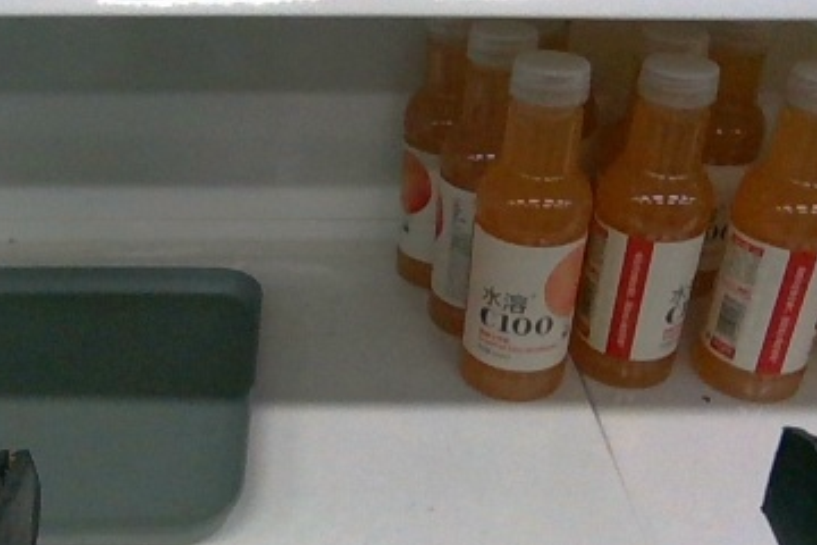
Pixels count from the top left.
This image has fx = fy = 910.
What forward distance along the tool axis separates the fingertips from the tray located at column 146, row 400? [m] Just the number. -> 0.337
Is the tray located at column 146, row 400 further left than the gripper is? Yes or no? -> Yes
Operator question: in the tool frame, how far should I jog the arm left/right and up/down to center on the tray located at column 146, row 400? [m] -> left: 0.113 and down: 0.259
